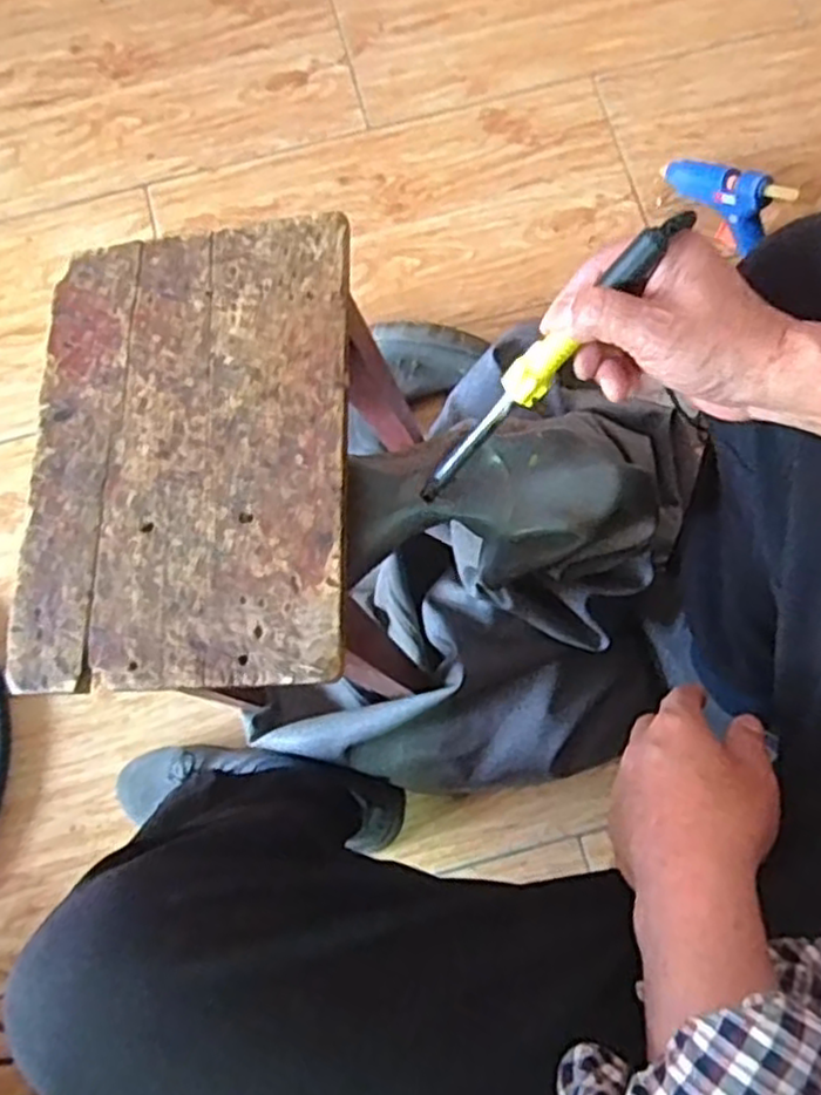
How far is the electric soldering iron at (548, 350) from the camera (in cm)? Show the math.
Edges: (693, 211), (422, 493)
Actual size across the view ≈ 22.9 cm
Size in pixels = √((693 - 422)² + (493 - 211)²) = 391 px
Focal length ≈ 830 px
Depth = focal length · actual size / size in pixels = 830 · 22.9 / 391 = 48.6 cm
